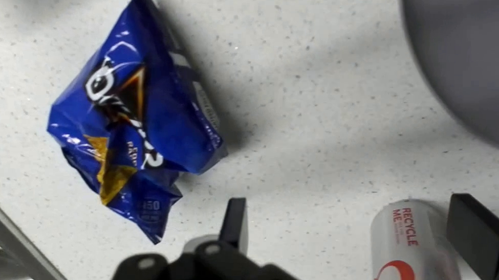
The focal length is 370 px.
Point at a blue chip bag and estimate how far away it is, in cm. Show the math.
Pixel: (132, 127)
Edge pixels: (84, 67), (213, 165)
Size in pixels = sqrt((213 - 84)^2 + (165 - 67)^2) = 162 px
Physical size: about 9.9 cm
Depth = focal length * physical size / size in pixels = 370 * 9.9 / 162 = 22.6 cm
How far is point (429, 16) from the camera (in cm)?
21.2
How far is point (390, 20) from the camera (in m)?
0.23
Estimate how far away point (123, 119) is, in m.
0.24
